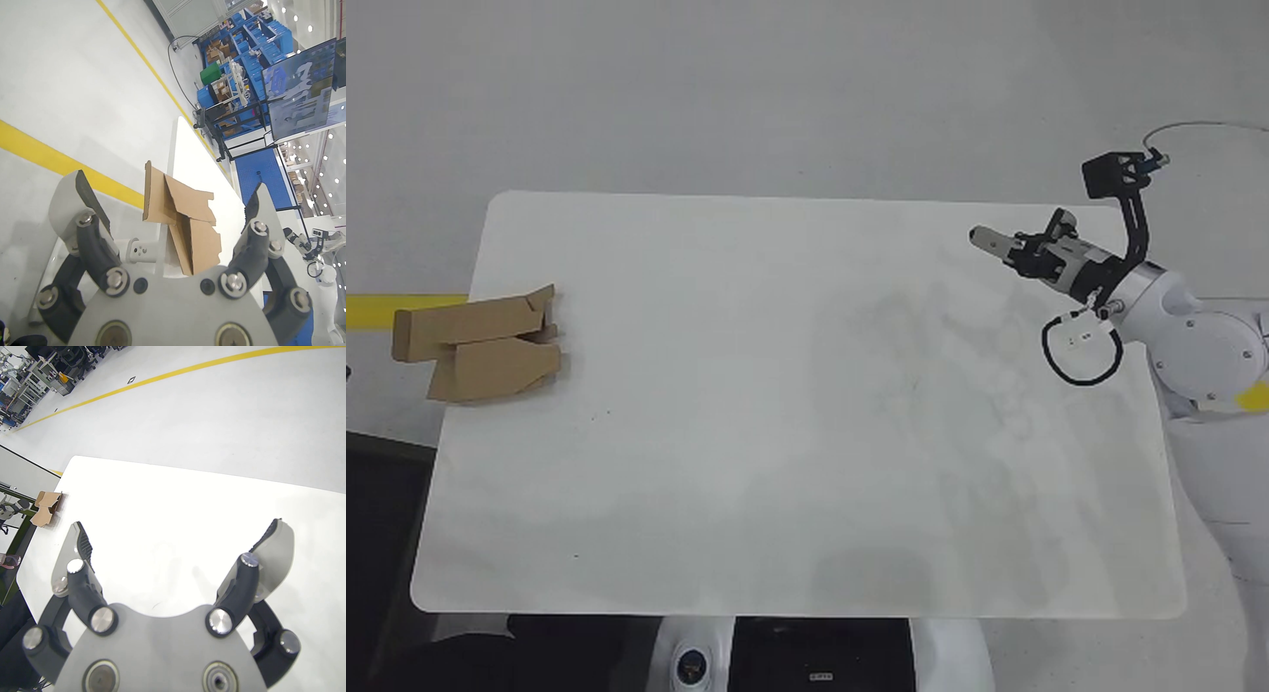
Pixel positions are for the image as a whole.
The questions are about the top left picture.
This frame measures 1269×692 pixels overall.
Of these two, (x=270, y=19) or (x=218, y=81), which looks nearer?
(x=218, y=81)

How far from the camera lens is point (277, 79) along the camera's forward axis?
1873 mm

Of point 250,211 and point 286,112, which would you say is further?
point 286,112

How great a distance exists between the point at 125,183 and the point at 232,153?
366.9cm

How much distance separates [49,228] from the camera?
592mm

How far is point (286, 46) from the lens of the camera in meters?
3.41

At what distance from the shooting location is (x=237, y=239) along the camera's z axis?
0.60 meters

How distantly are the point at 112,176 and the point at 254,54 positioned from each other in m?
4.37

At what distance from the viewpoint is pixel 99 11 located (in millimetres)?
1214

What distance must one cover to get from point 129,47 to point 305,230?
148.90 inches

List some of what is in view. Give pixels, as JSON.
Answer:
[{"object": "carton", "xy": [183, 216]}]

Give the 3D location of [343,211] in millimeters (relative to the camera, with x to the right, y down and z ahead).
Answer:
(5227, 1180, 4357)

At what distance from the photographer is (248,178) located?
3.73 m

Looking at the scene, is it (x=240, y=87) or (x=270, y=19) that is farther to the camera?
(x=270, y=19)

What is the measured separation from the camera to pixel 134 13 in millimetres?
1756

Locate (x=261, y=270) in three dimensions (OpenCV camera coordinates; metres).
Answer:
(0.037, 0.041, 0.063)

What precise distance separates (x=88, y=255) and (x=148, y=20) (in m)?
2.96

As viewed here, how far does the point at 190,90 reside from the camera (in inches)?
109.59
